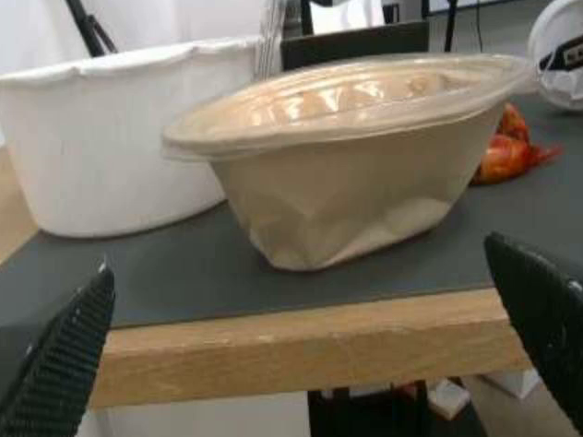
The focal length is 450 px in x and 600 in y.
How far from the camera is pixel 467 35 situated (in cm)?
263.5

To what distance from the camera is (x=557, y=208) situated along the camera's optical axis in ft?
0.90

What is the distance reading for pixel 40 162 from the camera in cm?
29.1

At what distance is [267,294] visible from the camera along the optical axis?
8.85 inches

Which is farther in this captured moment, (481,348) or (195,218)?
(195,218)

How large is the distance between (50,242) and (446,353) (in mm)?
270

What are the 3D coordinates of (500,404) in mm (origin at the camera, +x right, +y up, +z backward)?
(597, -401, -1330)

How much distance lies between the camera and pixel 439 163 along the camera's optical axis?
0.23 meters

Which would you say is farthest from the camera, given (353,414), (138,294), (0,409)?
(353,414)

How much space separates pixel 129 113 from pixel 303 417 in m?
0.86

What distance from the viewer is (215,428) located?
40.66 inches

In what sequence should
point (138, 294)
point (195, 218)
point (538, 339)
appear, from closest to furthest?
point (538, 339) < point (138, 294) < point (195, 218)

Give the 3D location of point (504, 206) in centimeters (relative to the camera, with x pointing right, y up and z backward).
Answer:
(12.9, 0.5, -28.5)

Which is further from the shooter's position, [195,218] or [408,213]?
[195,218]

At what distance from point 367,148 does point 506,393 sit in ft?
4.49

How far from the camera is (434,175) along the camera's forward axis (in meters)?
0.23

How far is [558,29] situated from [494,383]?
111.5 cm

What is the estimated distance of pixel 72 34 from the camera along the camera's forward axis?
2.528 feet

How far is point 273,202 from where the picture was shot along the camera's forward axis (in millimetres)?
209

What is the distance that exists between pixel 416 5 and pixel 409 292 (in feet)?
8.46

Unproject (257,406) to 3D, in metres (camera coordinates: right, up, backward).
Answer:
(-0.078, -0.323, -1.025)

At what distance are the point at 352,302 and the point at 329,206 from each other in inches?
1.39

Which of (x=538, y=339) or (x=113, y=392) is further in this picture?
(x=113, y=392)
